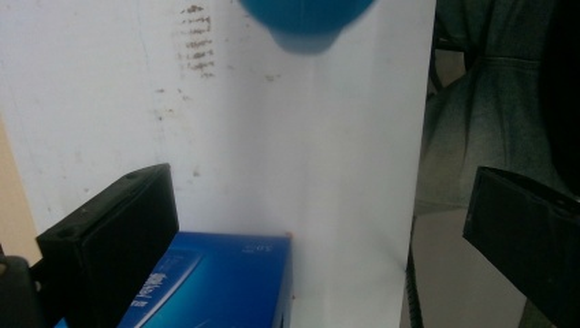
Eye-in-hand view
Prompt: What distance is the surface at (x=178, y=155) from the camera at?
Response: 0.356 metres.

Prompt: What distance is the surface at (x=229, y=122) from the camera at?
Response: 0.337 metres.

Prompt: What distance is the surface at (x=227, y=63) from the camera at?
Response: 0.318 metres.

